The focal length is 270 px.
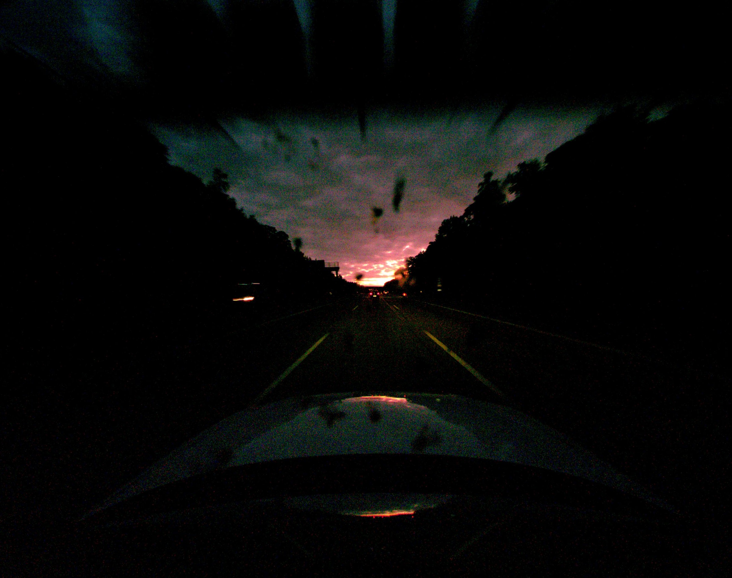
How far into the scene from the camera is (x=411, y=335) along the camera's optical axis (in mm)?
8788

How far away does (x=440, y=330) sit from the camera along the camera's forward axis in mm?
9645

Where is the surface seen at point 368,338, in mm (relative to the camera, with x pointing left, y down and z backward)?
(80, 1545, -8410)

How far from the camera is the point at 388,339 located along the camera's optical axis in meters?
8.21

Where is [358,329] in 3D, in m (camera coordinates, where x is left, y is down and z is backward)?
(0.49, 1.56, -10.35)

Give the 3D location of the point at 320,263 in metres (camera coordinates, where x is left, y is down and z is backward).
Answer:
(10.36, -4.78, -56.35)

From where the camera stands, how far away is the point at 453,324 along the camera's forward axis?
11.0 meters

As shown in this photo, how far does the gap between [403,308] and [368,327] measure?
11014mm

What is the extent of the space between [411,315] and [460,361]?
9729 millimetres

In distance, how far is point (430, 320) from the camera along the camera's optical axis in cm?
1270

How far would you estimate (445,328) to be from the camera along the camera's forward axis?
10.1 meters

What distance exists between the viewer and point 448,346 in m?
7.00

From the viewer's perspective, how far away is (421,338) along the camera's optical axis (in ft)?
27.1

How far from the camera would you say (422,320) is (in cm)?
1262
